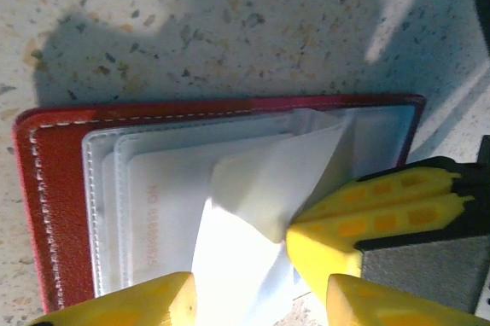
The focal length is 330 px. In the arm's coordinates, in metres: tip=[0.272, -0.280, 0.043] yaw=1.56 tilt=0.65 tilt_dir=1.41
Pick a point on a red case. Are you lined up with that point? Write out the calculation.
Red case: at (51, 186)
Going straight down, the gripper lands at: (214, 238)
Offset right in the picture ≈ -0.038 m
Offset up in the picture ≈ 0.035 m
Picture right, in the arm's axes = (cos(yaw), sin(yaw)) = (cos(1.56), sin(1.56)) = (0.011, 1.000)
Picture up, in the arm's axes = (-sin(yaw), cos(yaw)) = (-1.000, 0.011)
Move = offset right × picture right + offset up × picture up = -0.038 × (0.011, 1.000) + 0.035 × (-1.000, 0.011) = (-0.035, -0.038) m
New position = tip + move = (0.272, -0.280) + (-0.035, -0.038) = (0.237, -0.318) m
Length of the move = √((-0.035)² + (-0.038)²) = 0.052 m
Lined up (within 0.02 m)? 0.052 ≥ 0.02, so no
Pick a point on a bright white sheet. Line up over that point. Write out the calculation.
Bright white sheet: at (239, 289)
Going straight down, the gripper lands at: (214, 238)
Offset right in the picture ≈ 0.007 m
Offset up in the picture ≈ -0.031 m
Picture right, in the arm's axes = (cos(yaw), sin(yaw)) = (cos(1.56), sin(1.56)) = (0.011, 1.000)
Picture up, in the arm's axes = (-sin(yaw), cos(yaw)) = (-1.000, 0.011)
Move = offset right × picture right + offset up × picture up = 0.007 × (0.011, 1.000) + (-0.031) × (-1.000, 0.011) = (0.031, 0.007) m
New position = tip + move = (0.272, -0.280) + (0.031, 0.007) = (0.303, -0.273) m
Length of the move = √(0.031² + 0.007²) = 0.032 m
Lined up before the move (within 0.02 m)? 0.032 ≥ 0.02, so no
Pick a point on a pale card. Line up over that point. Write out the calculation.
Pale card: at (154, 229)
Going straight down, the gripper lands at: (214, 238)
Offset right in the picture ≈ -0.018 m
Offset up in the picture ≈ 0.013 m
Picture right, in the arm's axes = (cos(yaw), sin(yaw)) = (cos(1.56), sin(1.56)) = (0.011, 1.000)
Picture up, in the arm's axes = (-sin(yaw), cos(yaw)) = (-1.000, 0.011)
Move = offset right × picture right + offset up × picture up = -0.018 × (0.011, 1.000) + 0.013 × (-1.000, 0.011) = (-0.013, -0.018) m
New position = tip + move = (0.272, -0.280) + (-0.013, -0.018) = (0.259, -0.298) m
Length of the move = √((-0.013)² + (-0.018)²) = 0.022 m
Lined up before the move (within 0.02 m)? 0.022 ≥ 0.02, so no
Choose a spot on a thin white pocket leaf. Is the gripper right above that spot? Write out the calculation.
Thin white pocket leaf: at (282, 177)
Going straight down, the gripper lands at: (214, 238)
Offset right in the picture ≈ 0.028 m
Offset up in the picture ≈ 0.014 m
Picture right, in the arm's axes = (cos(yaw), sin(yaw)) = (cos(1.56), sin(1.56)) = (0.011, 1.000)
Picture up, in the arm's axes = (-sin(yaw), cos(yaw)) = (-1.000, 0.011)
Move = offset right × picture right + offset up × picture up = 0.028 × (0.011, 1.000) + 0.014 × (-1.000, 0.011) = (-0.014, 0.028) m
New position = tip + move = (0.272, -0.280) + (-0.014, 0.028) = (0.258, -0.252) m
Length of the move = √((-0.014)² + 0.028²) = 0.031 m
Lined up (within 0.02 m)? 0.031 ≥ 0.02, so no
